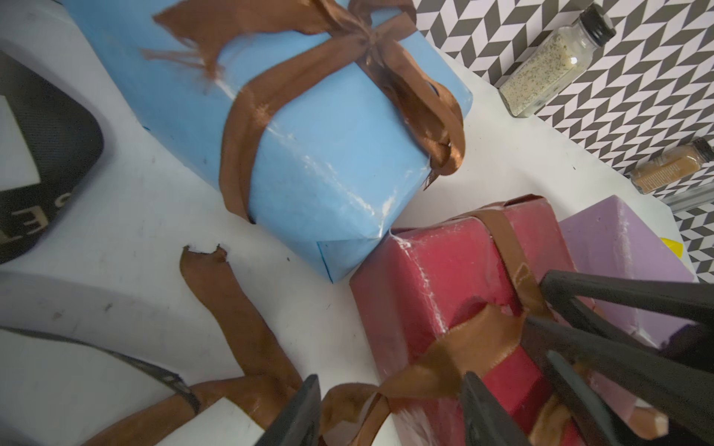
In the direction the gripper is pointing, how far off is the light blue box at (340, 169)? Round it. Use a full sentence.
The gripper's remaining advance to be level with the light blue box at (340, 169) is 4 cm.
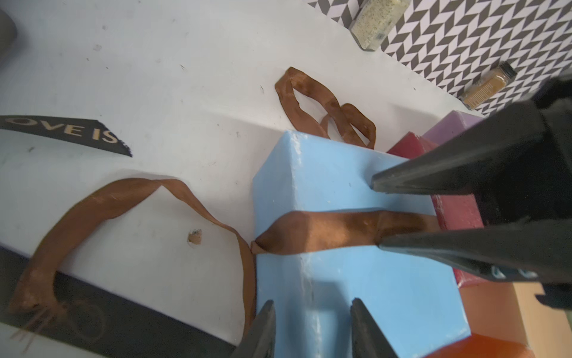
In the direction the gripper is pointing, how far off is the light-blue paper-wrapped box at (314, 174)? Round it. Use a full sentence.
The gripper's remaining advance to be level with the light-blue paper-wrapped box at (314, 174) is 5 cm.
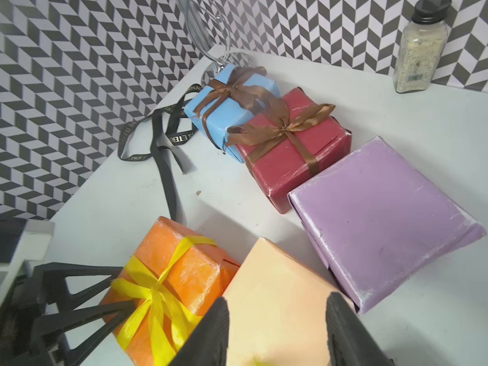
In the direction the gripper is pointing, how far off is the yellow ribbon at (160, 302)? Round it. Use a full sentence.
The gripper's remaining advance to be level with the yellow ribbon at (160, 302) is 9 cm.
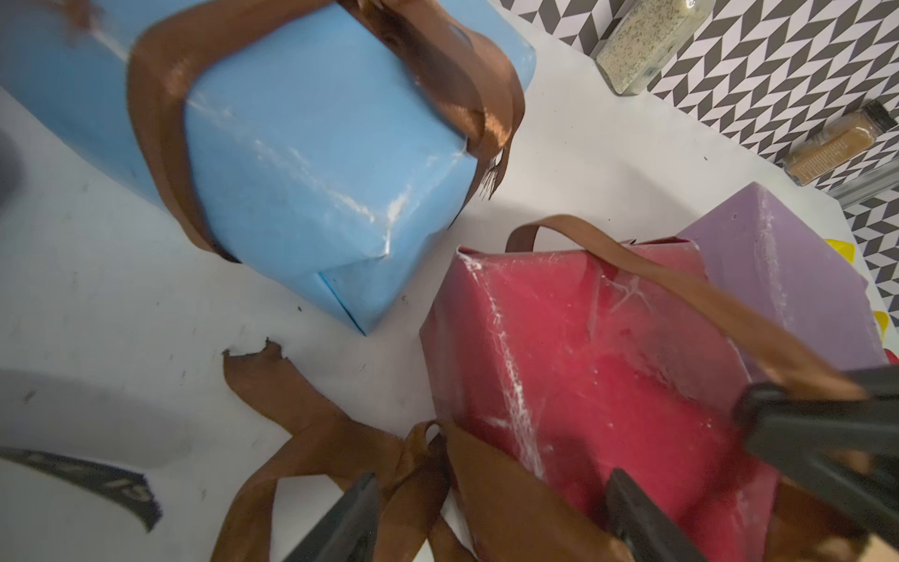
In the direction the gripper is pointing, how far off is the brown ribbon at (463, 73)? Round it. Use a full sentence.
The gripper's remaining advance to be level with the brown ribbon at (463, 73) is 6 cm.
